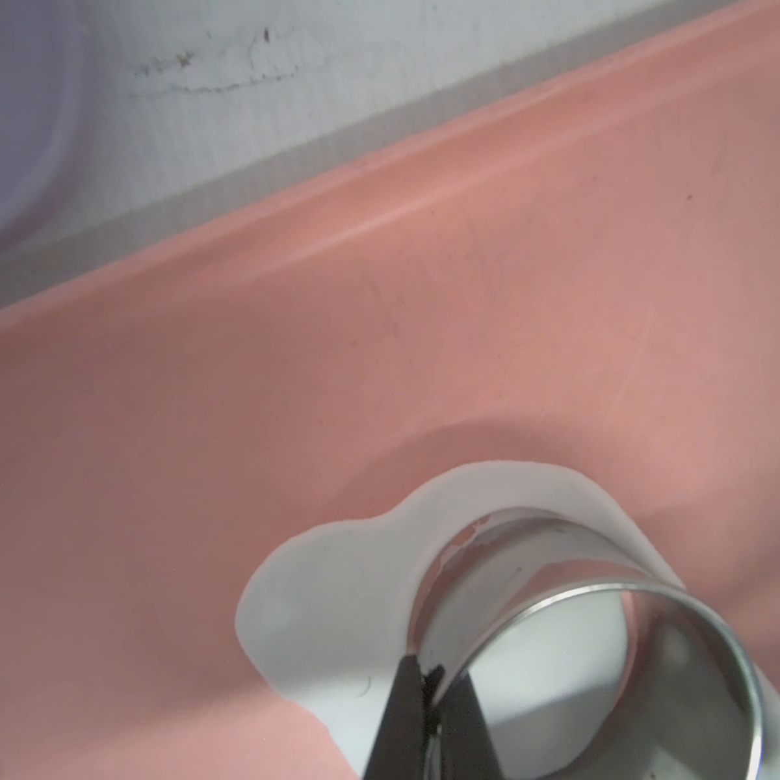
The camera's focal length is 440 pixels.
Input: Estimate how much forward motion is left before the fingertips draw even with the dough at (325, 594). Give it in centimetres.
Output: About 1.6 cm, forward only.
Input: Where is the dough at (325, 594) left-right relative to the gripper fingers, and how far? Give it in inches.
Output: 0.7 in left.
